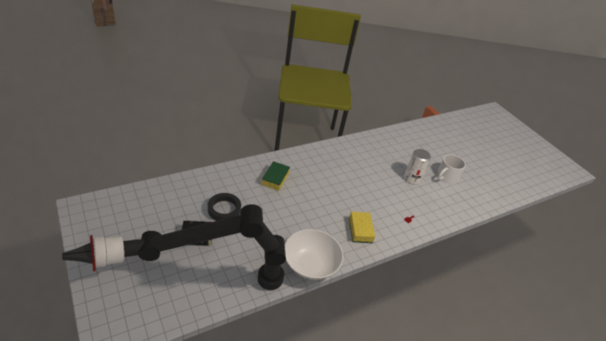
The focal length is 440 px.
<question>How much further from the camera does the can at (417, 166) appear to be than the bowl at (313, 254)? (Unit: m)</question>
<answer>0.24 metres</answer>
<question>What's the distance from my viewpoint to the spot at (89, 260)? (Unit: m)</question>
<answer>1.10 metres</answer>
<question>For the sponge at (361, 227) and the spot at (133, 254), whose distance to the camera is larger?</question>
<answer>The sponge at (361, 227)</answer>
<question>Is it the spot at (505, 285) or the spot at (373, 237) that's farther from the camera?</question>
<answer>The spot at (505, 285)</answer>
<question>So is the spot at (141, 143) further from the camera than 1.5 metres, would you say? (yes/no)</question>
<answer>Yes</answer>
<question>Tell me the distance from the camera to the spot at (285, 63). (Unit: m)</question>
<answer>2.85 metres</answer>
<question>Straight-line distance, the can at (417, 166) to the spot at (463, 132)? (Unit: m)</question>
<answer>0.48 metres</answer>
